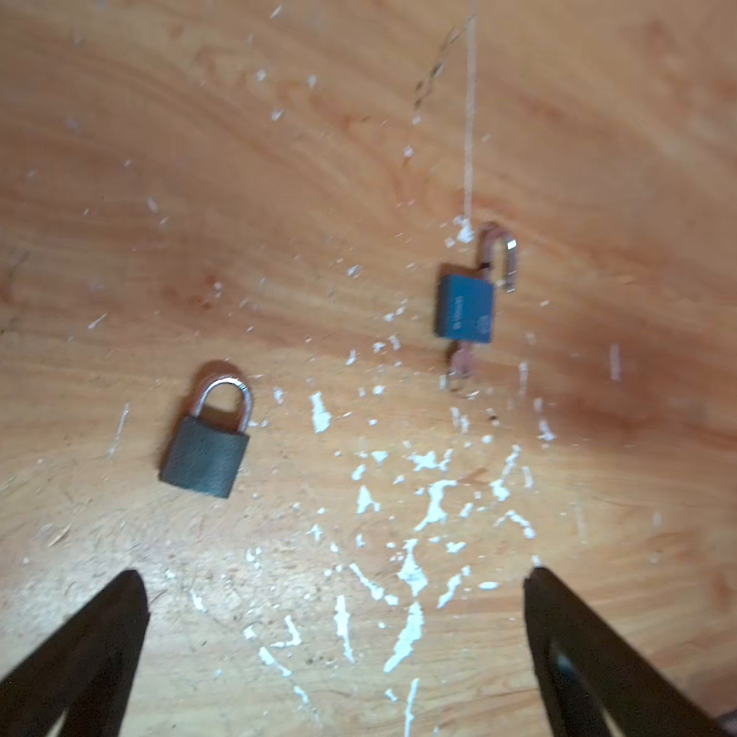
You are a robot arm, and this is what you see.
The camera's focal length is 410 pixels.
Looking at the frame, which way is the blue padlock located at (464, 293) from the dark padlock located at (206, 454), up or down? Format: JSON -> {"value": "up"}
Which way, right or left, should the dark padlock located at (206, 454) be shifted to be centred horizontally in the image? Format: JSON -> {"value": "right"}
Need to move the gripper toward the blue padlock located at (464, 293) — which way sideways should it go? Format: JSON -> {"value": "right"}
